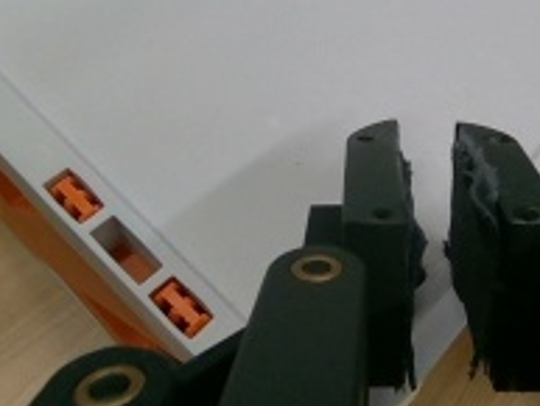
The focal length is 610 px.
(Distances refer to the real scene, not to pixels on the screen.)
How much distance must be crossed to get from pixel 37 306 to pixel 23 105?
0.18 metres

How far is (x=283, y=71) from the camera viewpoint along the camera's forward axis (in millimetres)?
110

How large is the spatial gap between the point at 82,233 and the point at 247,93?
1.37 inches

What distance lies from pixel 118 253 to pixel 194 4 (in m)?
0.05

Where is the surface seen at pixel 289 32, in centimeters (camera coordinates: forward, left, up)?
(11.5, -0.4, 3.3)

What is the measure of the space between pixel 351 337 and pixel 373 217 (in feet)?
0.07

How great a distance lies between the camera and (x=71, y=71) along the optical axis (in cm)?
12.1

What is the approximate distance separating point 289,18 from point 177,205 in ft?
0.15

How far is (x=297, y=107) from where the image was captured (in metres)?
0.11

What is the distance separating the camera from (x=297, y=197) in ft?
0.32

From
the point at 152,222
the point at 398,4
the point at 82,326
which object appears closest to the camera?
the point at 152,222

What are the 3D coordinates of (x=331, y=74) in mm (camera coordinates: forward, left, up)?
(111, -12, 24)

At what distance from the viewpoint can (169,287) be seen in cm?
9.0

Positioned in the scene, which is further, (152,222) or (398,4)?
(398,4)

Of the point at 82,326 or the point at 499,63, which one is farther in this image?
the point at 82,326

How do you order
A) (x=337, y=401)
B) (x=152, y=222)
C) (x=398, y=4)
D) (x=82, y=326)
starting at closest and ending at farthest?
(x=337, y=401) < (x=152, y=222) < (x=398, y=4) < (x=82, y=326)

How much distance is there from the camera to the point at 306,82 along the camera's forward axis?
0.359 ft

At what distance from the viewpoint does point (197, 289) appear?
8.8cm

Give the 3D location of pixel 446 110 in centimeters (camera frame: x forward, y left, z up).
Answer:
(11.0, -3.3, 1.7)

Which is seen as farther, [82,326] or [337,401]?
[82,326]

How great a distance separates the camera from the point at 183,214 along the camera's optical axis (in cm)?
9.6

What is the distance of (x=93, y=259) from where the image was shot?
94mm

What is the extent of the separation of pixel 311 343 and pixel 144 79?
0.06m
